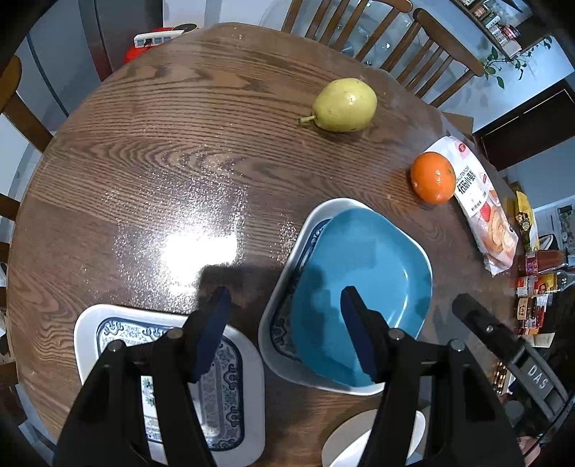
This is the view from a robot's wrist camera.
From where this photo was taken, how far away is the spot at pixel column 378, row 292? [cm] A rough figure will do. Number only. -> 18
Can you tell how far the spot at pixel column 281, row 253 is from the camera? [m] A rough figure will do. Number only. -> 0.17
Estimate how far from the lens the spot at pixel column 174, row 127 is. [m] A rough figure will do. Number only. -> 0.16
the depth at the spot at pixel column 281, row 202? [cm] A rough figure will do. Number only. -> 18
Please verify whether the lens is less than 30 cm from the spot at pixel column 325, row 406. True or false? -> true
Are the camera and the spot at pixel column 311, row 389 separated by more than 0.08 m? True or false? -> true
